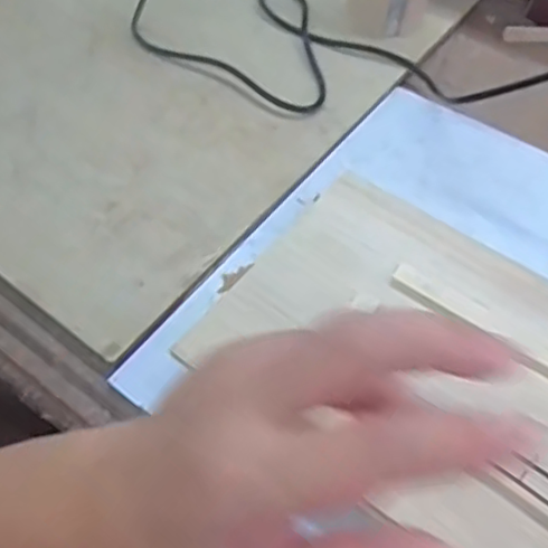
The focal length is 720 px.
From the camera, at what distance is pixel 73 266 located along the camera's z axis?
0.551 m

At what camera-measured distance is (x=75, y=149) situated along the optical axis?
60.1 cm

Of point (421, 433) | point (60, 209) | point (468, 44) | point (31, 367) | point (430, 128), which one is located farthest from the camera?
point (468, 44)

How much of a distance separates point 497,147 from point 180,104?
0.921ft

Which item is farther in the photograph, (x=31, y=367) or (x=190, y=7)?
(x=190, y=7)

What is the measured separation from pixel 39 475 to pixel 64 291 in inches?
12.51

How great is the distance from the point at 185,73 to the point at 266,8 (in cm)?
12.5

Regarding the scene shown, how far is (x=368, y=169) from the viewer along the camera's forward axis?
0.604m

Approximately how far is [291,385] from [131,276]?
363mm

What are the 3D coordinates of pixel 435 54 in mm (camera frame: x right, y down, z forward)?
(161, -220, 715)

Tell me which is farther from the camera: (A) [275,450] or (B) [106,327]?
(B) [106,327]

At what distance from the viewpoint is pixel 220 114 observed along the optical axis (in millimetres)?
629

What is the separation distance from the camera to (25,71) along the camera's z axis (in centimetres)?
64.8

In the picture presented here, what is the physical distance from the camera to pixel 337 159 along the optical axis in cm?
61.9

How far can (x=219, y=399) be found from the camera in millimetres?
206

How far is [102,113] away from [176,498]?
0.482 meters

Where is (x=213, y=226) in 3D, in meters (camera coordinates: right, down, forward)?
(-0.049, -0.038, 0.566)

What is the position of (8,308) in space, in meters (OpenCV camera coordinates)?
(-0.202, 0.026, 0.536)

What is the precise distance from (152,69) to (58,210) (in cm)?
17.9

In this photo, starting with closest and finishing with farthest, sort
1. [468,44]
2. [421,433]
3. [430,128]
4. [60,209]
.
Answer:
[421,433] → [60,209] → [430,128] → [468,44]

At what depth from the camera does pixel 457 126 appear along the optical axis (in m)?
0.651

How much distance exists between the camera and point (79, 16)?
70.5 cm

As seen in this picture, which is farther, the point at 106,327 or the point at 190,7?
the point at 190,7
